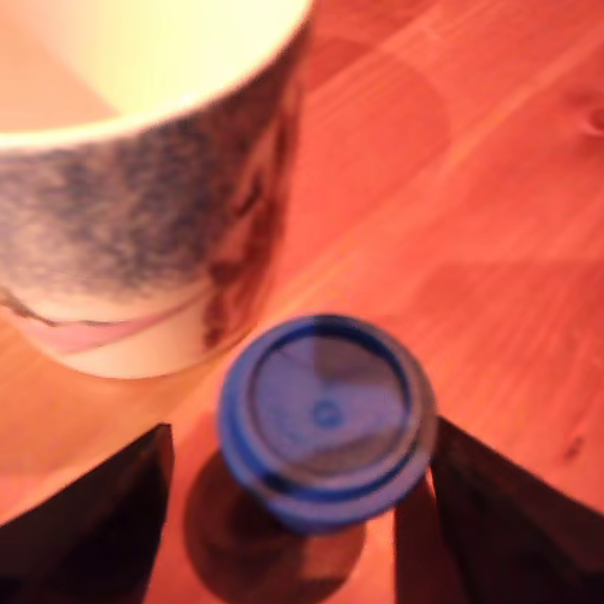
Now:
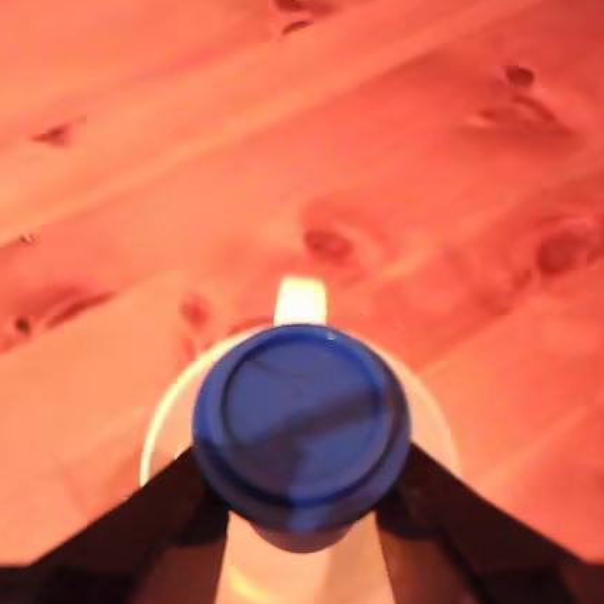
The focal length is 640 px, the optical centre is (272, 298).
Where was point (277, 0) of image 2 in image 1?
out of view
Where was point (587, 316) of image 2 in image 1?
[506, 9]
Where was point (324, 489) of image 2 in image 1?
moved
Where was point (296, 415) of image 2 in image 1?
moved
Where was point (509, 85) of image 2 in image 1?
out of view
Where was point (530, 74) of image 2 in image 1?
out of view
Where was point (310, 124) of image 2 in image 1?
out of view
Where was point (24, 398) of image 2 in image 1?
out of view
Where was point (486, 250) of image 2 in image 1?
out of view
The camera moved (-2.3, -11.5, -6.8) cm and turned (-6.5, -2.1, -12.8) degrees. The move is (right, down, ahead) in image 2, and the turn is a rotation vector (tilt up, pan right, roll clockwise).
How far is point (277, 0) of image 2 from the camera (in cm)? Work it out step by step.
Same point in image 1: out of view, so can't triangulate
Estimated depth ≈ 35.5 cm
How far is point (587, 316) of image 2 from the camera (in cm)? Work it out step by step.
Same point in image 1: (506, 9)
Lens distortion: small
Without the rotation = (506, 9) rotated by (6.5, 2.1, 12.8) degrees = (618, -21)
Disparity in y = -21 - 316 = -337 px
Pixels from centre = -21 - 298 = -319 px
Depth = (focal length · move down - pixels from centre · move ahead) / disparity = (640 · (-11.5) - (-319) · (-6.8)) / (-337) = (-7360 - 2169.2) / (-337) = -9529.2 / (-337) = 28.3 cm
